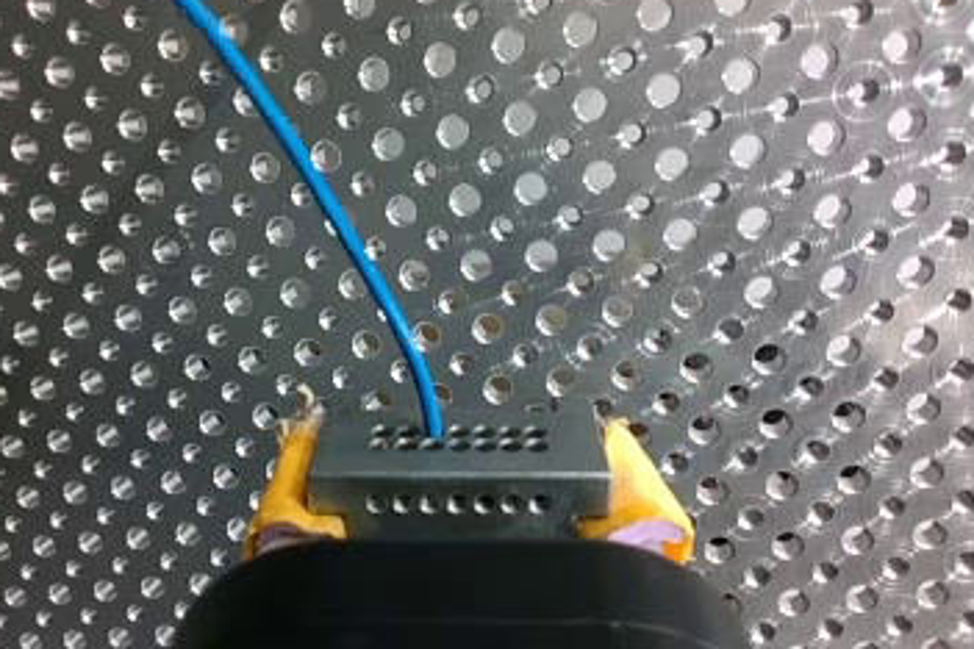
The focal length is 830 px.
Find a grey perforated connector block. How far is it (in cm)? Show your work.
Pixel: (500, 481)
Edge pixels: (311, 475), (605, 469)
Apparent size = √((605 − 311)² + (475 − 469)²) = 294 px
Physical size ≈ 4.0 cm
Distance = focal length × physical size ÷ apparent size = 830 × 4.0 ÷ 294 = 11.3 cm
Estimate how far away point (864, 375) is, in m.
0.241
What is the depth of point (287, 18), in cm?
24.5
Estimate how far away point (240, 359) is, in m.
0.278
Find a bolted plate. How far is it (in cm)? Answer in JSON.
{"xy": [681, 181], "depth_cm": 23.6}
